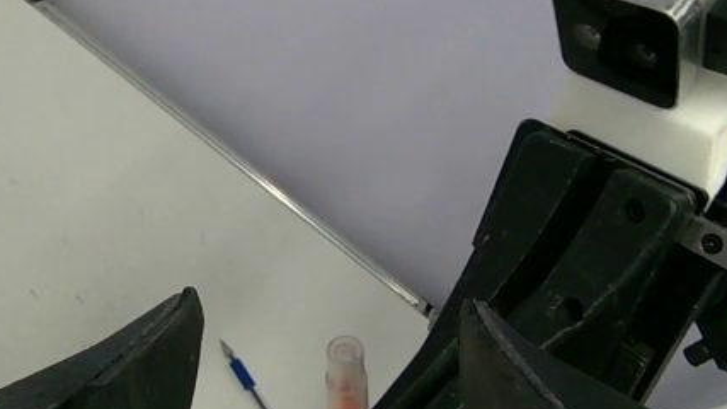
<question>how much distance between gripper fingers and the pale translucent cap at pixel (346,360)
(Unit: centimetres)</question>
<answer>1.1cm.</answer>
